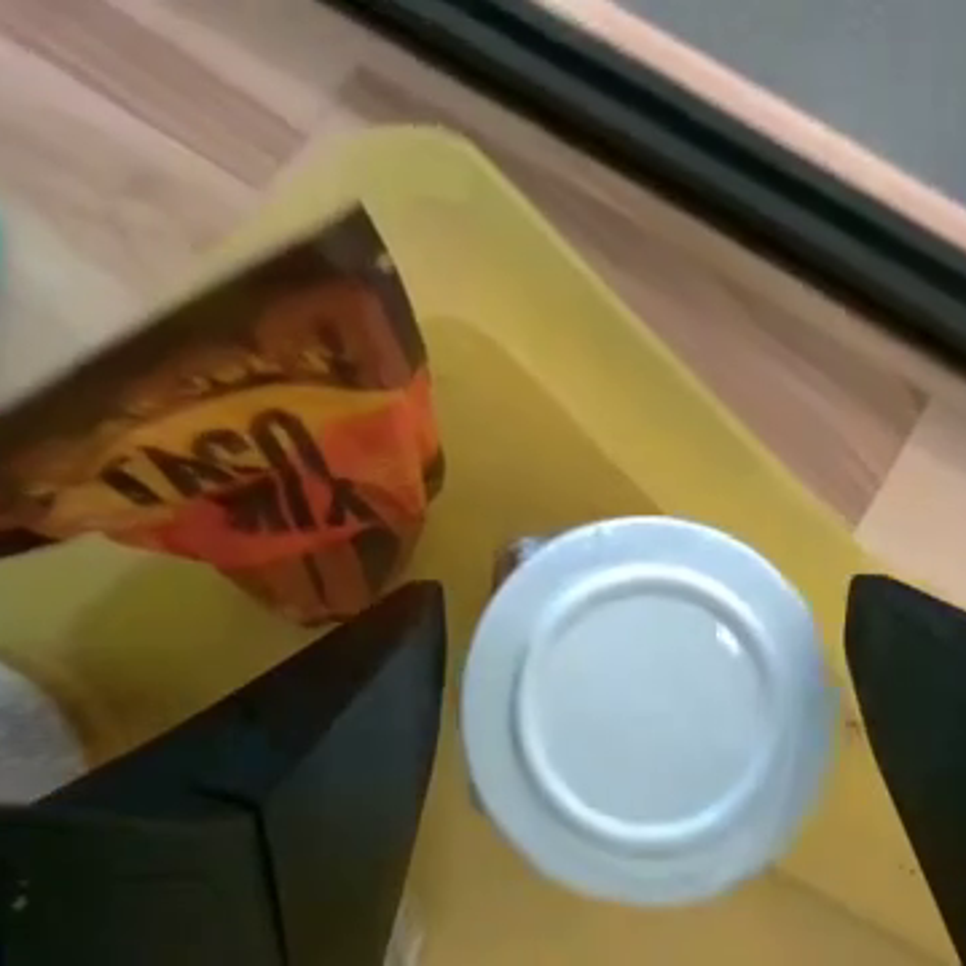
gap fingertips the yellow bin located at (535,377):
121 mm
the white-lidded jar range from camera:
103 mm
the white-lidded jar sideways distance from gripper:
left 3 mm
